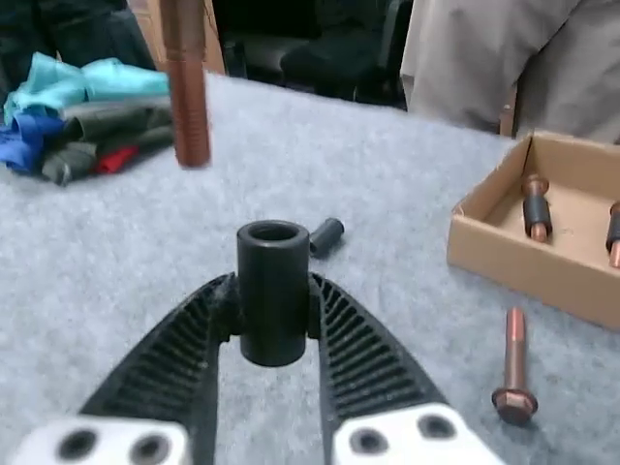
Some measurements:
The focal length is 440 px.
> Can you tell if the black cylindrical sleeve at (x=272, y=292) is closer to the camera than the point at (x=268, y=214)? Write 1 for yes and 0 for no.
1
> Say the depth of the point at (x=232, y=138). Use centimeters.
52.3
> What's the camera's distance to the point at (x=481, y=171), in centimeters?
40.2
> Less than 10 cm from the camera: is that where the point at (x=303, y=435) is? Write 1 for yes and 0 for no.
0
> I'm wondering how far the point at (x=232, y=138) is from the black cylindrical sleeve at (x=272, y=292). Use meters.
0.433
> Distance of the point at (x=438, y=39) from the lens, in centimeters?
60.5
